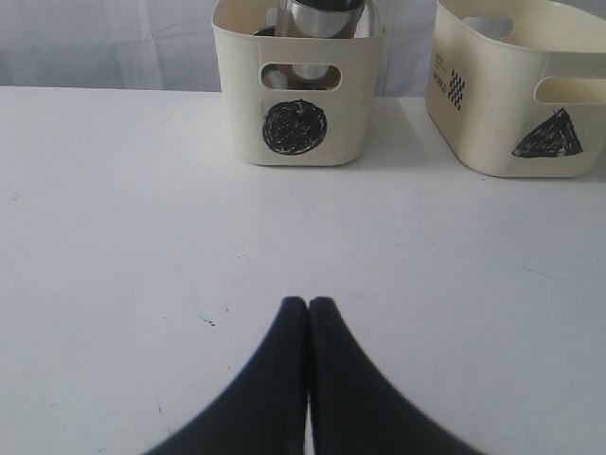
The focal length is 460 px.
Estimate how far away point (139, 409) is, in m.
0.28
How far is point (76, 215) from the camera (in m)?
0.43
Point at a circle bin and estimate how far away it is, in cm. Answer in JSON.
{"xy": [289, 125], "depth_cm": 48.0}
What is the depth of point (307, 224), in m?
0.43
